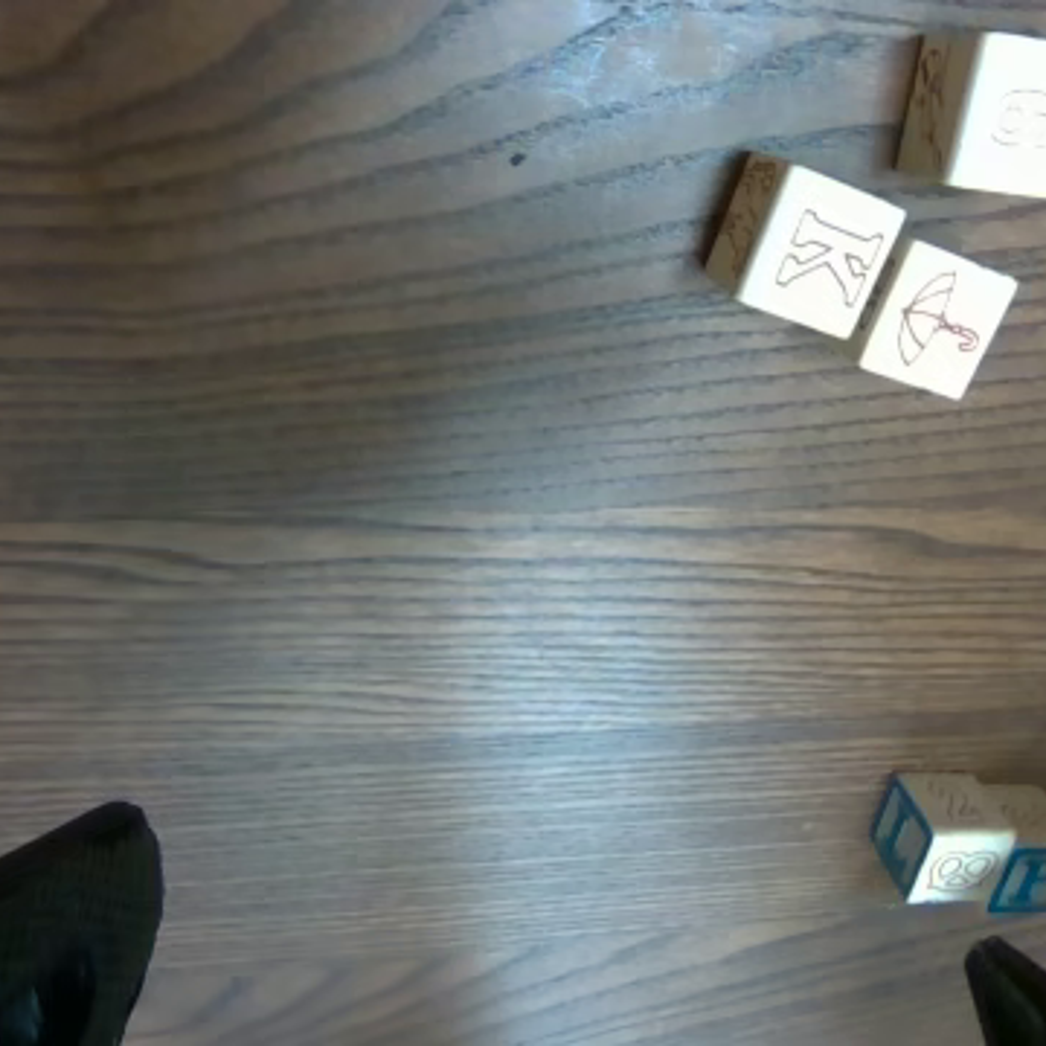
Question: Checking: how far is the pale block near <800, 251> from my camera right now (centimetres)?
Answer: Somewhere near 20.0 centimetres.

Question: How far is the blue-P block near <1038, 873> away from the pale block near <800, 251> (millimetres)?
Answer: I'd say 223 millimetres.

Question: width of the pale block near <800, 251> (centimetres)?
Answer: It measures about 3.5 centimetres.

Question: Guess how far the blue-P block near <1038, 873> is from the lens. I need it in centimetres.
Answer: That's 30.6 centimetres.

